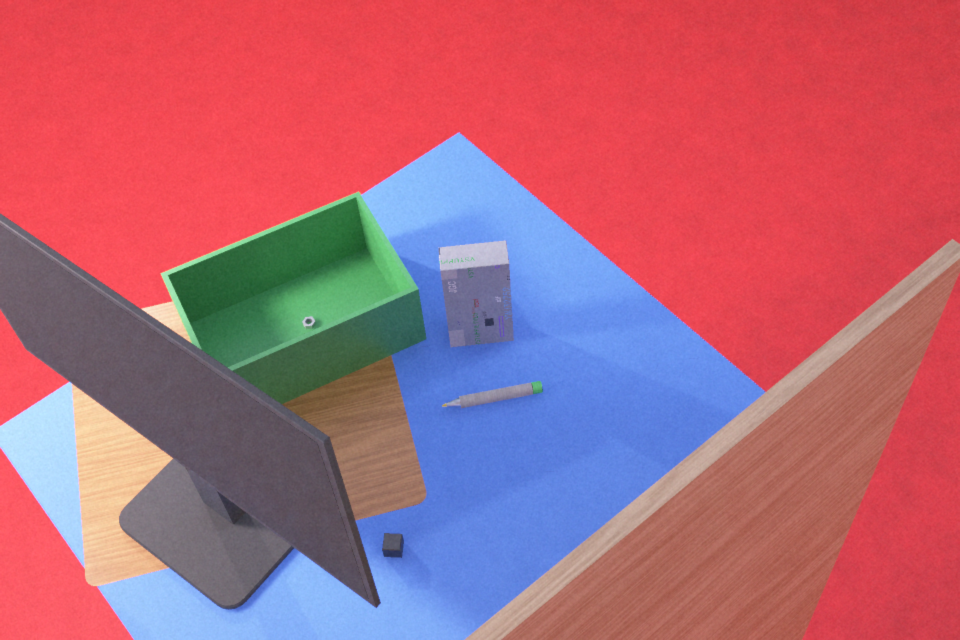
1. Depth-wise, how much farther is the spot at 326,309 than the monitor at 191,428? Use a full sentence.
With the monitor at 191,428 set to zero depth, the spot at 326,309 sits at 0.46 m.
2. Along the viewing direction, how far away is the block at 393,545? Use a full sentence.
The camera sees the block at 393,545 at a depth of 1.55 m.
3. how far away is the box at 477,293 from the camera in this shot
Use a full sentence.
The estimated depth of the box at 477,293 from the camera is 1.65 m.
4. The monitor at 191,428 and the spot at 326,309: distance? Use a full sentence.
Taking depth into account, the monitor at 191,428 and the spot at 326,309 are 0.49 m apart.
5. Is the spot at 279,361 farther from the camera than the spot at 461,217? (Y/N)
N
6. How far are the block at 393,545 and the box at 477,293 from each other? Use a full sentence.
The segment joining the block at 393,545 and the box at 477,293 has a length of 0.35 m.
